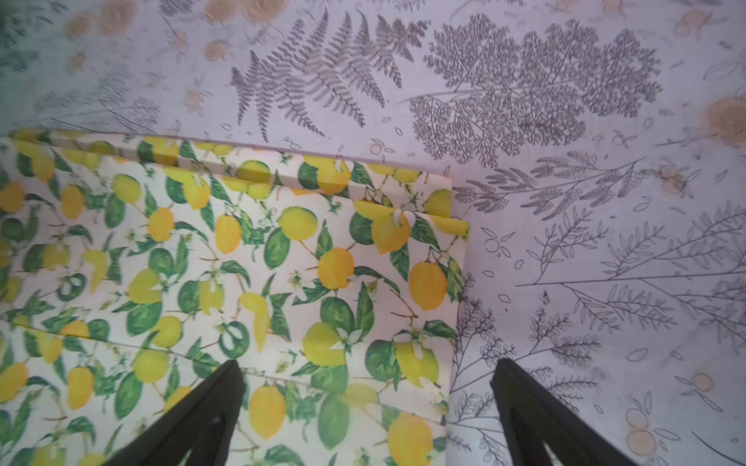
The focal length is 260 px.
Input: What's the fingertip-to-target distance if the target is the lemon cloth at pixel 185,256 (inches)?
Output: The lemon cloth at pixel 185,256 is located 6.1 inches from the end effector's fingertips.
